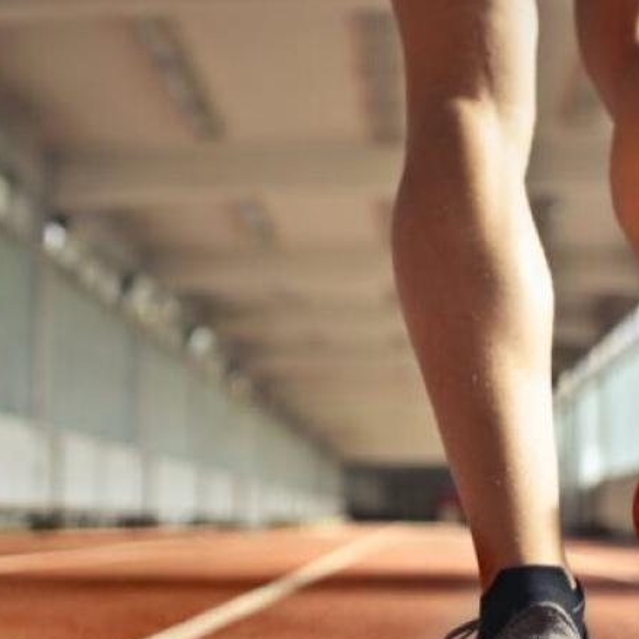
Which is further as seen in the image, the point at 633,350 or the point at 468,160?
the point at 633,350

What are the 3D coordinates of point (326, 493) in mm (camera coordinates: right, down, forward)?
(323, 8512, 57767)

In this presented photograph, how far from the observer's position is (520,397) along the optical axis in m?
1.22

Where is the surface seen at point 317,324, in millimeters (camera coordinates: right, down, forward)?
(-55, 123, 27417)

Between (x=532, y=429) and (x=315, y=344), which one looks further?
(x=315, y=344)

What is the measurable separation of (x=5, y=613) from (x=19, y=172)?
1399cm

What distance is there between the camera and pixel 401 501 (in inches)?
2464

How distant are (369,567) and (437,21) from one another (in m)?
5.46

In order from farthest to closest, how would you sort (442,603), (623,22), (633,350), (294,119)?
(633,350) → (294,119) → (442,603) → (623,22)

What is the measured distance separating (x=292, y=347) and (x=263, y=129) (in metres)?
16.7

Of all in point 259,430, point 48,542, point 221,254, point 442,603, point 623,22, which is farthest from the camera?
point 259,430

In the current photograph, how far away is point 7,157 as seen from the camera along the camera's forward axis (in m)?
15.7

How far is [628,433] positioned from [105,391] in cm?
1293

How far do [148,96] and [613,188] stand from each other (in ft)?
45.9

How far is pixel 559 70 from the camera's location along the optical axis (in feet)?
46.8

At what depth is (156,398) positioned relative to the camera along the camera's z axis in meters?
25.2

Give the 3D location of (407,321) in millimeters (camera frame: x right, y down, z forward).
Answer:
(97, 3, 1325)

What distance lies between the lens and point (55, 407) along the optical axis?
718 inches

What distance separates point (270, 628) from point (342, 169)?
13795 millimetres

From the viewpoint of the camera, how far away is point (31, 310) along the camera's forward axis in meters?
17.2

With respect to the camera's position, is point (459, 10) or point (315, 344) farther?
point (315, 344)

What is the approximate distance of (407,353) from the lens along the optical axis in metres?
31.8

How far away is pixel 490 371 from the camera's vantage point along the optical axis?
1.22 m
